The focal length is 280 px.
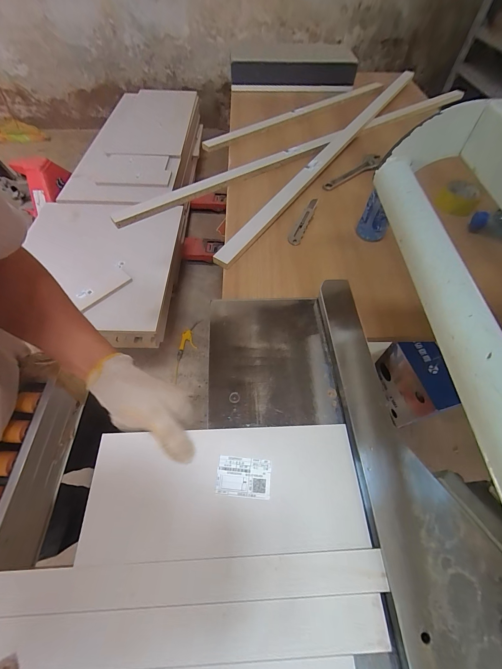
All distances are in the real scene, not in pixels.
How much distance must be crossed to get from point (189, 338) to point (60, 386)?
1.201 m

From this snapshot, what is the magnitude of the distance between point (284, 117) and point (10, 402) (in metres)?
1.134

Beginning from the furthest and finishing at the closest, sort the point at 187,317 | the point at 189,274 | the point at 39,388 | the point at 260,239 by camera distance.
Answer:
the point at 189,274
the point at 187,317
the point at 260,239
the point at 39,388

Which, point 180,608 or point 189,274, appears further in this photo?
point 189,274

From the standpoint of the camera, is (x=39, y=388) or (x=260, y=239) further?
(x=260, y=239)

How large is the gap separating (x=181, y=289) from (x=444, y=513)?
5.655ft

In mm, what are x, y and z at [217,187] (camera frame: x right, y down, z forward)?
(-95, -416, 795)

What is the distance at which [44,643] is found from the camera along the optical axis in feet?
0.793

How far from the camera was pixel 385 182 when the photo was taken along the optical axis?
0.989ft

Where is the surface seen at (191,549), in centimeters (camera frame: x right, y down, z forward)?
(-5.8, 21.1, 27.8)

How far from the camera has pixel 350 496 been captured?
303 mm

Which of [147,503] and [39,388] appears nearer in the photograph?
[147,503]

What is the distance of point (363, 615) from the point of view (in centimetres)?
25.3

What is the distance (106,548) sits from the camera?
0.280 meters

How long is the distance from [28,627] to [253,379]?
1.031 ft

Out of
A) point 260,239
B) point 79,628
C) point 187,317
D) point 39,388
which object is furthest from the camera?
point 187,317

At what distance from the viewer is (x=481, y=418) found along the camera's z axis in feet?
0.560

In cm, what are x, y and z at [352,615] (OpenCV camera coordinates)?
(9.1, 25.2, 25.3)

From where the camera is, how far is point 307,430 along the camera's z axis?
338 mm

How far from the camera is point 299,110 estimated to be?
1.022 meters

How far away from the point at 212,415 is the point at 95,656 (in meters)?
0.225

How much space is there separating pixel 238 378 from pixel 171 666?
0.894 feet

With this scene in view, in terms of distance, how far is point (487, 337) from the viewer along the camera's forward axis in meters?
0.182
